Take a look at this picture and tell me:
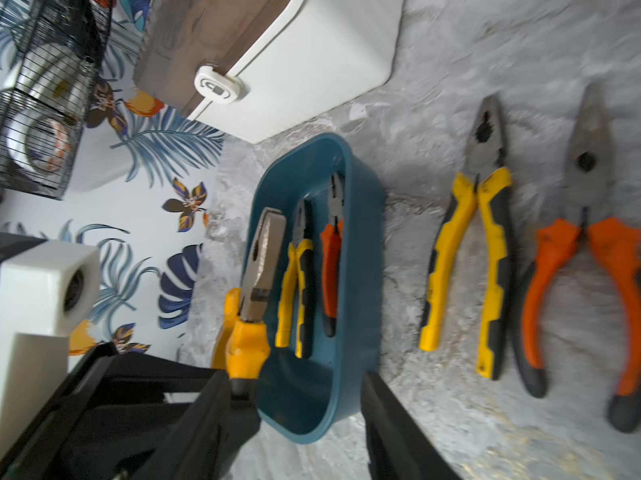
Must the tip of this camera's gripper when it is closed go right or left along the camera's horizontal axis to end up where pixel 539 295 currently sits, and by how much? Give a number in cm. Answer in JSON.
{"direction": "right", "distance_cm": 12.9}

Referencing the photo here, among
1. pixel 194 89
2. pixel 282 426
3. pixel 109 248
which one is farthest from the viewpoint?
pixel 109 248

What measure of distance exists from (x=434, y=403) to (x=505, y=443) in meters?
0.042

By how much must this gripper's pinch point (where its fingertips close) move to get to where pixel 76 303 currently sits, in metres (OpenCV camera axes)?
(-0.098, -0.023, 0.013)

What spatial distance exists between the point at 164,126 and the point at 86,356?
65.6cm

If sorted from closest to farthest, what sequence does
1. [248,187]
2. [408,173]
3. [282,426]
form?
[282,426] → [408,173] → [248,187]

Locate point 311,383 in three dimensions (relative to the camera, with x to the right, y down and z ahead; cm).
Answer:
(-1.1, 14.0, 28.6)

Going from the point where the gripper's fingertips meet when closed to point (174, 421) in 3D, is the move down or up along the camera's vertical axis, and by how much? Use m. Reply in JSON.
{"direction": "down", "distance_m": 0.043}

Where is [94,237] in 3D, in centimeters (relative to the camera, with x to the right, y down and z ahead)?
(-48.7, -0.5, 53.8)

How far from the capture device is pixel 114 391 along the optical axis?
13.5 centimetres

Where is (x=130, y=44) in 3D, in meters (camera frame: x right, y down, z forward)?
(-0.449, -0.431, 0.588)

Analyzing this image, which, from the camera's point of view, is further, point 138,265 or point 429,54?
point 138,265

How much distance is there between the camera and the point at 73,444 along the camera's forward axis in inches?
4.27

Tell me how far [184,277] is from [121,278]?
13.4 cm

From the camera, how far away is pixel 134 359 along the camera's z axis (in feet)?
0.470

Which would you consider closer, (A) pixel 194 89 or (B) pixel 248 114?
(A) pixel 194 89

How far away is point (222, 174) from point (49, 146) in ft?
1.032

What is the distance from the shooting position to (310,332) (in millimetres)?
297

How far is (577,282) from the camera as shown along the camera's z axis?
16.3 centimetres

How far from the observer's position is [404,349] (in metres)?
0.225

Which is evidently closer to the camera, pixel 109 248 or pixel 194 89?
pixel 194 89

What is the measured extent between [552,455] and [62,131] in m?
0.701

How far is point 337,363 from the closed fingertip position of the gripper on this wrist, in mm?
104

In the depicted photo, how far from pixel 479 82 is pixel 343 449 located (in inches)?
12.36

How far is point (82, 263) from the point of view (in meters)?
0.109

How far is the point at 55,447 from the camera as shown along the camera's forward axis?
0.338ft

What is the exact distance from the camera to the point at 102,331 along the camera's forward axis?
54.1 centimetres
